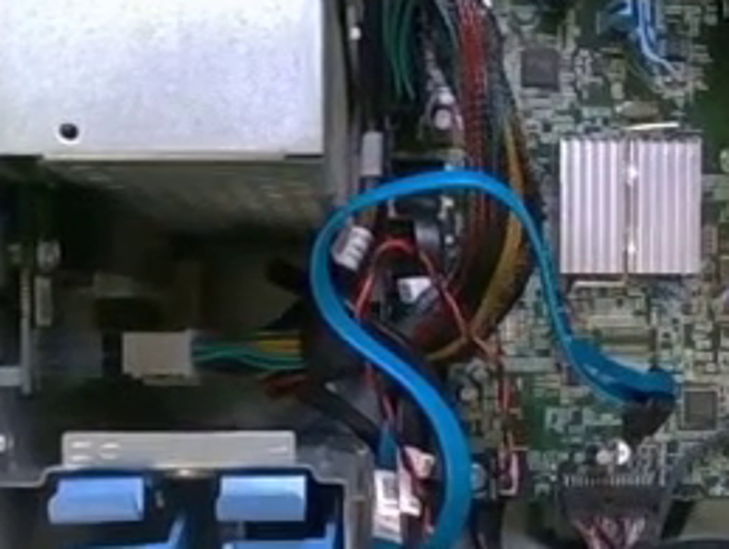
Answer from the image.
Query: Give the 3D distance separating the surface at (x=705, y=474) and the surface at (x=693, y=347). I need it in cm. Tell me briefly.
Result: The distance separating the surface at (x=705, y=474) and the surface at (x=693, y=347) is roughly 4.1 cm.
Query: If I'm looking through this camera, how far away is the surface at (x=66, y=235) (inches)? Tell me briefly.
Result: From the viewpoint of this photo, the surface at (x=66, y=235) is 9.4 in away.
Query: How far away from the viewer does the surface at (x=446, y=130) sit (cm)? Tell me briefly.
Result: Along the camera's viewing axis, the surface at (x=446, y=130) is 34.0 cm out.
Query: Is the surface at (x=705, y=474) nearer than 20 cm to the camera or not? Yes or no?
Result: No
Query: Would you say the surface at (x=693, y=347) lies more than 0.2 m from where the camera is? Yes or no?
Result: Yes
